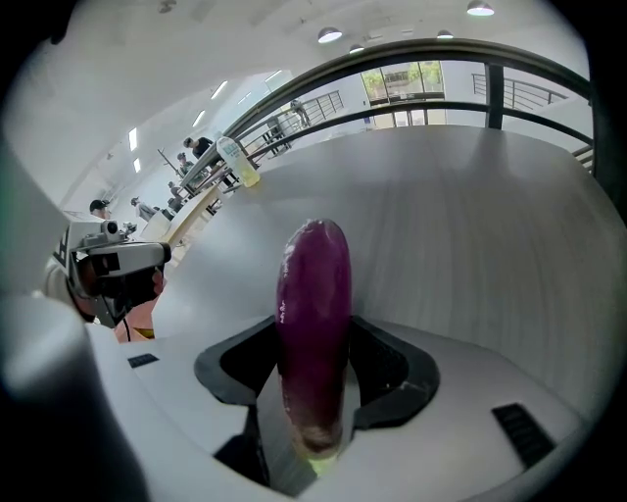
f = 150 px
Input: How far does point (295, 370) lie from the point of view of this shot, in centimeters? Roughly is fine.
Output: approximately 7 centimeters
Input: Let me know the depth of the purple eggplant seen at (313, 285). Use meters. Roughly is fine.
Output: approximately 0.08 meters
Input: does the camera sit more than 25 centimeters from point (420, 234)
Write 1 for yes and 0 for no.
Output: 0
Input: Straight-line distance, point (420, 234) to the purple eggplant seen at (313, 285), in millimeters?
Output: approximately 141 millimeters
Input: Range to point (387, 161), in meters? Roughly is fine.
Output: approximately 0.26 meters
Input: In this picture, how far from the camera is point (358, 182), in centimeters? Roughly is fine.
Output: approximately 25 centimeters
